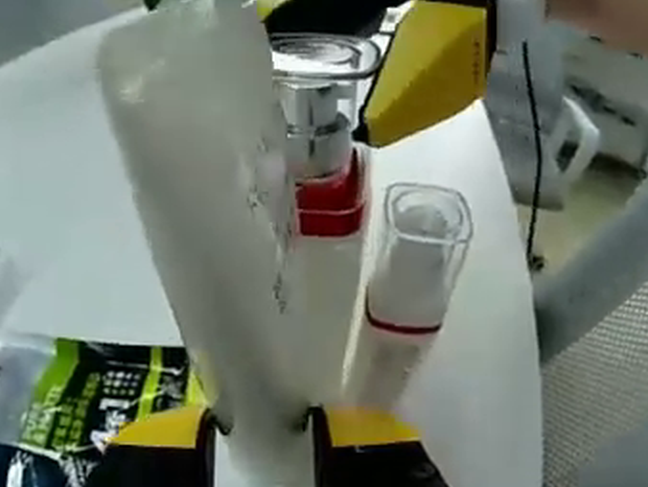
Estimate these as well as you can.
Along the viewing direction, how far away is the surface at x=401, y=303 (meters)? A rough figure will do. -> I'd say 0.13 m.
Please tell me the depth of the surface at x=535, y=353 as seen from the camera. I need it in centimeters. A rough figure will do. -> Estimated at 23 cm.
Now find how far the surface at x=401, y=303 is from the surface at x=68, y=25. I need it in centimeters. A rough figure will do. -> roughly 296 cm
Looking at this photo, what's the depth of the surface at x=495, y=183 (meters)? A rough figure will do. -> Around 0.37 m.
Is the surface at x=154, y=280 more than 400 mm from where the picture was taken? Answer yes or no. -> No
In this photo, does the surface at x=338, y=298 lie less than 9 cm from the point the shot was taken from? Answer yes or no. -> No
